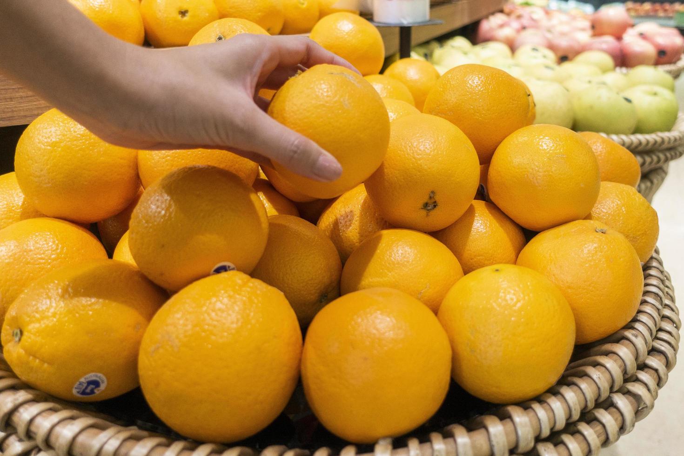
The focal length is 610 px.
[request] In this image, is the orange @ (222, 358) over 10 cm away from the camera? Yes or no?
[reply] yes
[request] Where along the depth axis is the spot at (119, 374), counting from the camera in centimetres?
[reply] 27.3
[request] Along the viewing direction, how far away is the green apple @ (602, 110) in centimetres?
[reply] 70.3
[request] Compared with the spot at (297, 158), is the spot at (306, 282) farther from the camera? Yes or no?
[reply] yes
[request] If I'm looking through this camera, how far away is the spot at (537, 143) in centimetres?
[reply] 33.2
